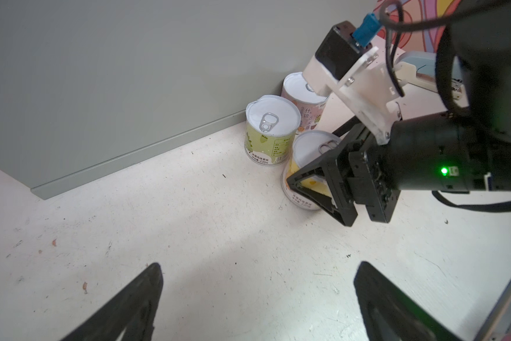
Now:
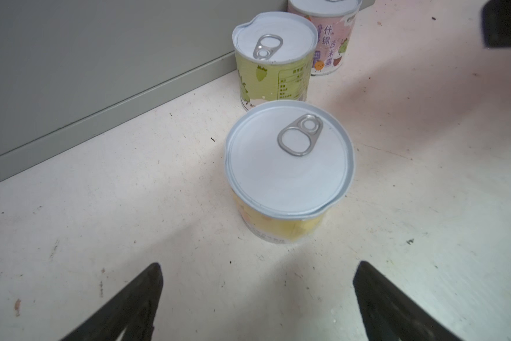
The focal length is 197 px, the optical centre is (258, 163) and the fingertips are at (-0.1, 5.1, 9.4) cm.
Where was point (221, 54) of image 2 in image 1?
[232, 113]
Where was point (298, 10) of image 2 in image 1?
[289, 95]
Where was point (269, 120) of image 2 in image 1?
[266, 168]
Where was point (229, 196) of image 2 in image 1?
[235, 219]
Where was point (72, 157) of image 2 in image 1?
[116, 180]
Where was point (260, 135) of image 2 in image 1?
[259, 177]
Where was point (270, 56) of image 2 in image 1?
[270, 130]
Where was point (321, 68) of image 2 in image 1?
[302, 130]
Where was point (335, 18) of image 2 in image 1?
[312, 104]
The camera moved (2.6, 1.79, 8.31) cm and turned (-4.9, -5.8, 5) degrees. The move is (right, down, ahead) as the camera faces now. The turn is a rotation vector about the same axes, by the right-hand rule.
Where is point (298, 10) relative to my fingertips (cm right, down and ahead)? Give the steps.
Same point in image 1: (289, 95)
Lens distortion: small
Corrected for the turn = (289, 95) rotated by (4.9, 5.8, -5) degrees = (304, 70)
Disparity in y = 70 − 10 = 60 px
Pixels from centre = 70 − 163 = -93 px
Depth = (focal length × move down − pixels from centre × move ahead) / disparity = (197 × 1.79 − (-93) × 8.31) / 60 = (352.63 − (-772.83)) / 60 = 1125.46 / 60 = 18.8 cm
Right of the camera ≈ 3.9 cm
Down from the camera ≈ -13.6 cm
Offset = (right, down, depth) − fingertips = (3.9, -13.6, 18.8) − (-0.1, 5.1, 9.4) = (4.0, -18.7, 9.4) cm
Between the fingers? no
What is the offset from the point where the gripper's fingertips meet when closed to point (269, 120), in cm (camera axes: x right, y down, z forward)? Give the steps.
Same point in image 1: (266, 168)
Lens distortion: small, but non-square pixels can throw off triangulation
Depth ≈ 12.8 cm
Right of the camera ≈ 0.7 cm
Down from the camera ≈ -2.6 cm
Offset = (right, down, depth) − fingertips = (0.7, -2.6, 12.8) − (-0.1, 5.1, 9.4) = (0.8, -7.7, 3.4) cm
Between the fingers? no
